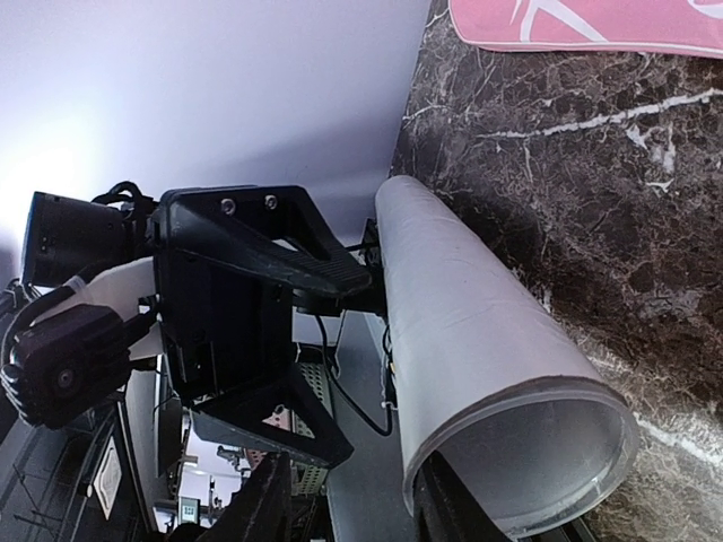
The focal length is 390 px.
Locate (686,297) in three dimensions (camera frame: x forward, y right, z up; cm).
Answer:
(13.6, 15.9, -1.2)

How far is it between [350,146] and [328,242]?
0.522 metres

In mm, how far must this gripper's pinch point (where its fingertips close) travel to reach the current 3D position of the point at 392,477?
388

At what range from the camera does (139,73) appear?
1.720ft

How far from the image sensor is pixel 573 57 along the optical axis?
8.73 inches

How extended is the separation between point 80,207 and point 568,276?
302mm

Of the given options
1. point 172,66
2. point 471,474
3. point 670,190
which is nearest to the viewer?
point 471,474

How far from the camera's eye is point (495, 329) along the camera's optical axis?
10.1cm

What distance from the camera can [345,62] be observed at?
1.887 ft

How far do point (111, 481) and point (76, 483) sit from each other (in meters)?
0.617

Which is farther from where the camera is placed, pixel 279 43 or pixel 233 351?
pixel 279 43

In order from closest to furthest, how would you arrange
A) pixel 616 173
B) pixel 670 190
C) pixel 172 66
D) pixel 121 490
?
1. pixel 670 190
2. pixel 616 173
3. pixel 172 66
4. pixel 121 490

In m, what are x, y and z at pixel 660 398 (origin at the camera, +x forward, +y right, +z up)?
(0.141, 0.151, -0.062)

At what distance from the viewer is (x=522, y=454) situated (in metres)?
0.108

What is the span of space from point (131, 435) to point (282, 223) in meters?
5.667

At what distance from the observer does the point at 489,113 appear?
1.100 feet

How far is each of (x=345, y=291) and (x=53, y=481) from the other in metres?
5.460

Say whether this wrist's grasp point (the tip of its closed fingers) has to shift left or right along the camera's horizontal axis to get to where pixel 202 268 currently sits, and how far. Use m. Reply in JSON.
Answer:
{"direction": "left", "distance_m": 0.065}

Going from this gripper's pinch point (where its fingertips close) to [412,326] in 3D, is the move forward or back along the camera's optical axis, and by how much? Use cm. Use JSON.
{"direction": "forward", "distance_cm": 3.4}

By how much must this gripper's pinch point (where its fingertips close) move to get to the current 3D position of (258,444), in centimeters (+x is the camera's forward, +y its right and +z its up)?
(6.1, -4.1, -2.3)

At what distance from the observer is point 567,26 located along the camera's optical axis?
0.700ft

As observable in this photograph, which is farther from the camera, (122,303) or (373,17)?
(373,17)

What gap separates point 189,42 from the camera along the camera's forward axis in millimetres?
521

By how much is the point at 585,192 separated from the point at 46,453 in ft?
17.520

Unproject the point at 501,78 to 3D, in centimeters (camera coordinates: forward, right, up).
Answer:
(31.7, 14.2, 18.3)

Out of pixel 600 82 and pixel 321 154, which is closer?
pixel 600 82

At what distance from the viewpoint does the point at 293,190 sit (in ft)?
0.570
